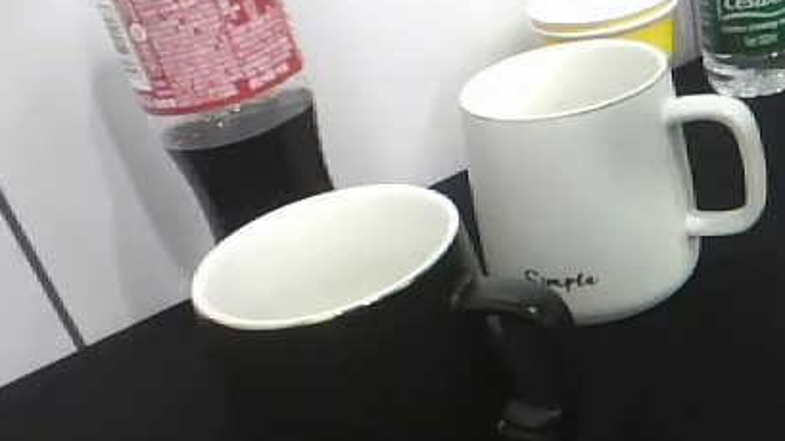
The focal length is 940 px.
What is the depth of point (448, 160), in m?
0.510
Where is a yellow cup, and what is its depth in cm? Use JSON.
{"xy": [603, 4], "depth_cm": 45.0}
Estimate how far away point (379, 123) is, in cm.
48.0
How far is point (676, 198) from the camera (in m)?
0.358
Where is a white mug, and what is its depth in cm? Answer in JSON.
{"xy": [584, 186], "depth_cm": 33.9}
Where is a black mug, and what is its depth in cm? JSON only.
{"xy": [346, 361], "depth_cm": 25.3}
